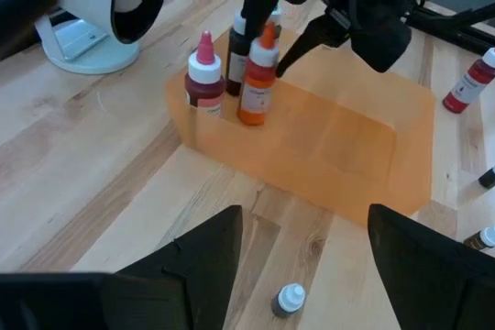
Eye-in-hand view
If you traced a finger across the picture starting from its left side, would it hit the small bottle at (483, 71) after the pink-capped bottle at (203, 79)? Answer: yes
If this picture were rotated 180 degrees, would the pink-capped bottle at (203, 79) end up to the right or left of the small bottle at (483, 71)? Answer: right
